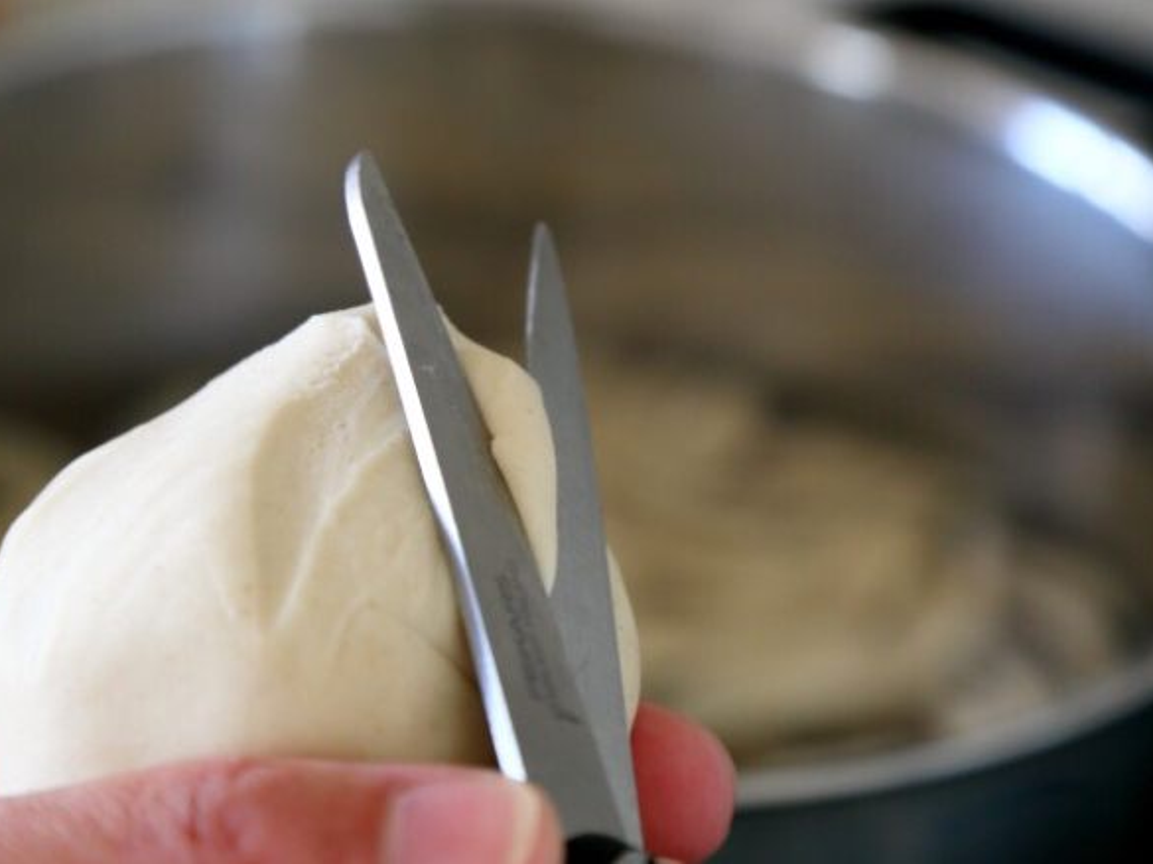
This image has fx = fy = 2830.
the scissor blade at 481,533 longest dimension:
0.088 meters
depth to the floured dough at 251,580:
0.353 meters
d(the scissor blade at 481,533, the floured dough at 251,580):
0.029 meters
